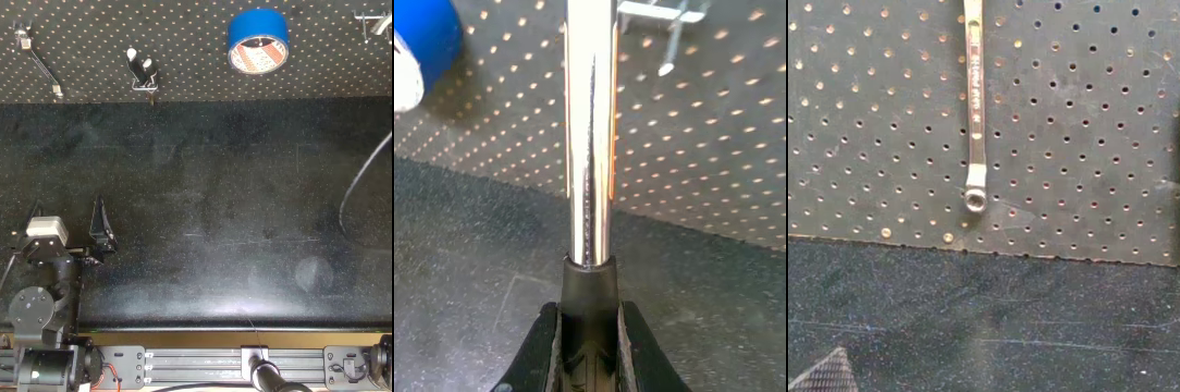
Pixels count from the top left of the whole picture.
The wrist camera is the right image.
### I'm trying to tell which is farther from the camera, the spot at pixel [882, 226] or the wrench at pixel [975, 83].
The spot at pixel [882, 226].

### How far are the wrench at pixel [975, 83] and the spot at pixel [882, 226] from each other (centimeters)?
14.9 cm.

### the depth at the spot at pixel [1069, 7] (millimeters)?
293 mm.

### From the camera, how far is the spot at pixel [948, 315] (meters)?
0.321 m.

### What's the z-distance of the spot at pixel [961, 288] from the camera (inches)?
13.6 in.

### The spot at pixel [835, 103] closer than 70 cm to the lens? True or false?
True.

